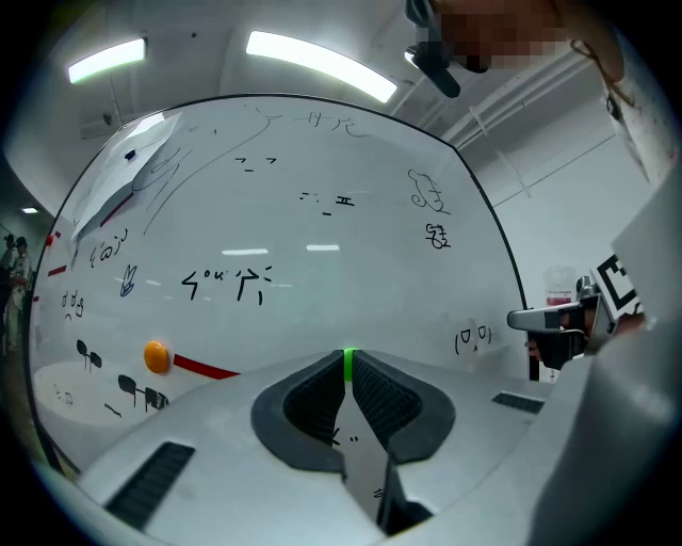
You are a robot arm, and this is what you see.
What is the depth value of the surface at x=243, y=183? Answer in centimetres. 16.7
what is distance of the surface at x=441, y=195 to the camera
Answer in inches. 10.5
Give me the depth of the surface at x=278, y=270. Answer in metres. 0.147
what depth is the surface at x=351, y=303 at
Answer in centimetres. 15.5
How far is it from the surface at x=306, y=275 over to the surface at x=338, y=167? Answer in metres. 0.172
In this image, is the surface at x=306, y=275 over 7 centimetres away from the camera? Yes
